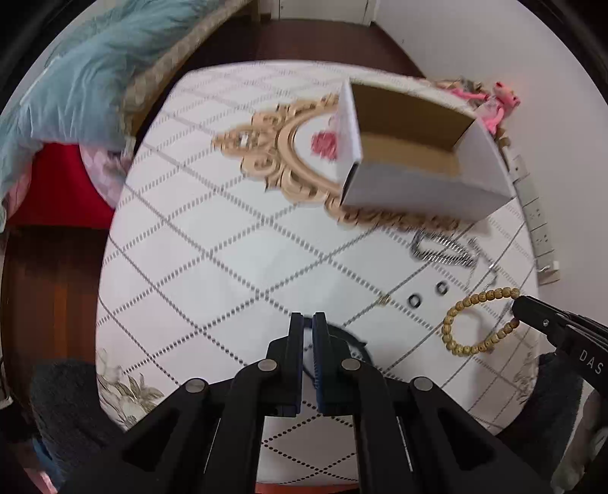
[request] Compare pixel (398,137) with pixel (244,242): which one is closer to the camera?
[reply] pixel (244,242)
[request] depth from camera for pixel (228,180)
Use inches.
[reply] ~8.8 inches
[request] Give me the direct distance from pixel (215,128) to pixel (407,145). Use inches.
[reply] ~9.6 inches
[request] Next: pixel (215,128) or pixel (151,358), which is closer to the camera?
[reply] pixel (151,358)
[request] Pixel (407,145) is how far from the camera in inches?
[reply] ~9.9 inches
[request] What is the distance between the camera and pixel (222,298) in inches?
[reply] ~7.5 inches
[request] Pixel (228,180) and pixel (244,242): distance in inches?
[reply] ~2.8 inches
